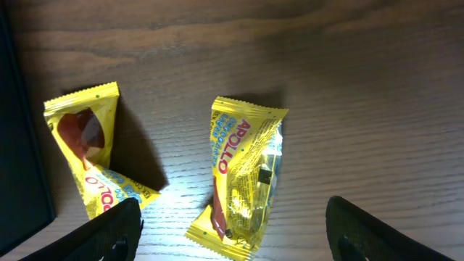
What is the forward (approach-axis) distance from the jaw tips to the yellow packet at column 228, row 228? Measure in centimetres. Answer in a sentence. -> In the pointing direction, the distance still to close between the jaws and the yellow packet at column 228, row 228 is 3.9 cm.
